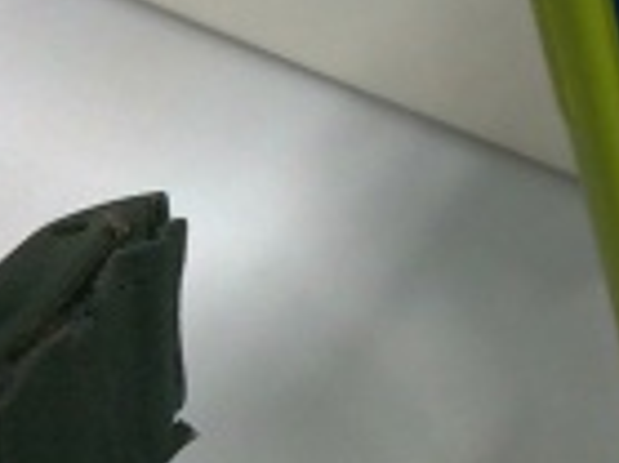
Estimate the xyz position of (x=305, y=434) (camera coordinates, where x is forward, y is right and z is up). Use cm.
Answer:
(24.0, 0.0, -4.9)

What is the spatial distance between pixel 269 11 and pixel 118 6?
0.214 ft

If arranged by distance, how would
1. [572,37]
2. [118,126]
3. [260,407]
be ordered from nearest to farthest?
[572,37], [260,407], [118,126]

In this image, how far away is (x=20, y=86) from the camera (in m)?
0.318

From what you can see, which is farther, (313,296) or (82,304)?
(313,296)

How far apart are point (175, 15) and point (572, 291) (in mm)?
164

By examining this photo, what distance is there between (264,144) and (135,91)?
47 mm

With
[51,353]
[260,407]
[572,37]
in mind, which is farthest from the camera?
[260,407]

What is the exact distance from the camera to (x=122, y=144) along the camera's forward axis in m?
0.301

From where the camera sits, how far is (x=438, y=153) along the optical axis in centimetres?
29.1

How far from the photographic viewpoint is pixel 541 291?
260 mm

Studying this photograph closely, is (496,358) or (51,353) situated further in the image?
(496,358)

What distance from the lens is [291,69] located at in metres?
0.316

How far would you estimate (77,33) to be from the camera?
0.332 m

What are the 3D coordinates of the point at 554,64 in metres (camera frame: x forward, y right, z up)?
(0.116, 0.030, 0.021)

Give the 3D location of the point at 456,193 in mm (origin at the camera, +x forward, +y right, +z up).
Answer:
(282, 44, 11)

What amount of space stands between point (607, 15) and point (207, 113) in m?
0.208

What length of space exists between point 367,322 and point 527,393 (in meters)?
0.046

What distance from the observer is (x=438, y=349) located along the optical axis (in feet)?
0.824

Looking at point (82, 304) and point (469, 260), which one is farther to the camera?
point (469, 260)

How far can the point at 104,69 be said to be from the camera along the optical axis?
320mm

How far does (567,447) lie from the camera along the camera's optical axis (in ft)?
0.762
